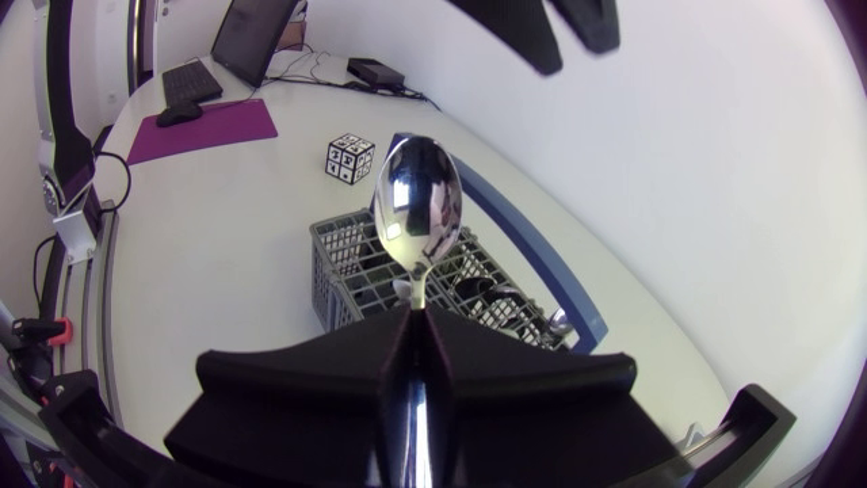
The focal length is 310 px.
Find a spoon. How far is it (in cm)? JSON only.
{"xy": [431, 212], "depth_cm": 9.9}
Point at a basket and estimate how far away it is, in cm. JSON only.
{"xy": [356, 270], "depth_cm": 24.5}
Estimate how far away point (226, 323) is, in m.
0.277
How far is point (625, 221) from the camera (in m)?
0.591
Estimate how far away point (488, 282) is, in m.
0.247
